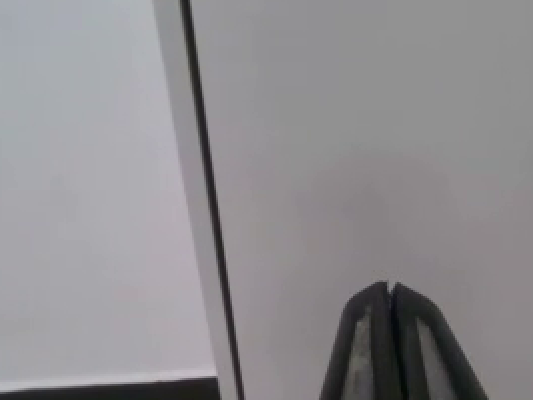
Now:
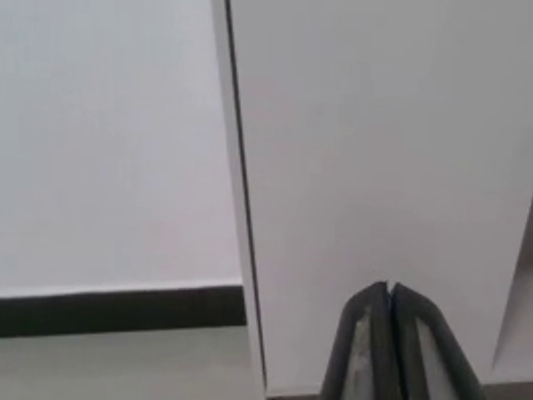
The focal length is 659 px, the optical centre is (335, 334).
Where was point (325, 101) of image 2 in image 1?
[343, 212]
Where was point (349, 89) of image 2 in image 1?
[384, 192]
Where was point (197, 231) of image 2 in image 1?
[168, 314]
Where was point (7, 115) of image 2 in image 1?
out of view
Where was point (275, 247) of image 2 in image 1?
out of view
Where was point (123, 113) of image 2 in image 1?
[59, 172]
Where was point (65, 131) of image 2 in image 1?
out of view
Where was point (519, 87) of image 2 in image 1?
out of view
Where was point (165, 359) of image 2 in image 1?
out of view
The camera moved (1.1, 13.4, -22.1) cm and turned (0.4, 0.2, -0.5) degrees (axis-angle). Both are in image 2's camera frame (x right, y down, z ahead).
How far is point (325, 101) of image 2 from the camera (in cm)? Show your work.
Same point in image 1: (343, 212)
Lens distortion: small
With the camera's turn undone = (343, 212) rotated by (-0.4, -0.2, 0.5) degrees = (342, 217)
Parallax in y = 217 - 101 = 116 px
Pixels from centre = 217 - 334 = -117 px
Depth = (focal length * move down - pixels from centre * move ahead) / parallax = (659 * 13.4 - (-117) * (-22.1)) / 116 = (8830.6 - 2585.7) / 116 = 6244.9 / 116 = 53.8 cm
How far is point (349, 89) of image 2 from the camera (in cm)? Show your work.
Same point in image 1: (384, 192)
Lens distortion: small
With the camera's turn undone = (384, 192) rotated by (-0.4, -0.2, 0.5) degrees = (383, 197)
Parallax in y = 197 - 89 = 108 px
Pixels from centre = 197 - 334 = -137 px
Depth = (focal length * move down - pixels from centre * move ahead) / parallax = (659 * 13.4 - (-137) * (-22.1)) / 108 = (8830.6 - 3027.7) / 108 = 5802.9 / 108 = 53.7 cm
